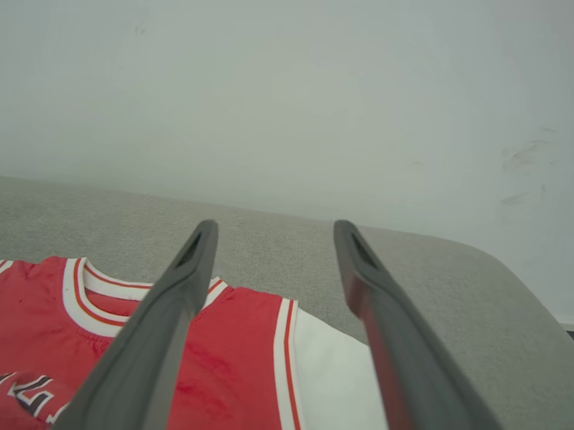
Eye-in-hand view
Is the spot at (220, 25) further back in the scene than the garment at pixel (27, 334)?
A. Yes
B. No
A
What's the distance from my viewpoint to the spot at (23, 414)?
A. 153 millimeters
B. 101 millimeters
A
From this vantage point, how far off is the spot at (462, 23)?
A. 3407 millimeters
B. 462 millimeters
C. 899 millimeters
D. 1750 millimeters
B
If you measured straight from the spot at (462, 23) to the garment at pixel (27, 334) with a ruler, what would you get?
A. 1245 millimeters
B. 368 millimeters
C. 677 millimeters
C
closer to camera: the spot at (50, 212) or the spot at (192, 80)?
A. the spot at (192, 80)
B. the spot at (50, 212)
B
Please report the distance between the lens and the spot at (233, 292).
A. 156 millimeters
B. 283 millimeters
B
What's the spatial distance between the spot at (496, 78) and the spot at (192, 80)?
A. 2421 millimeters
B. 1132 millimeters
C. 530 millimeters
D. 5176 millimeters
C
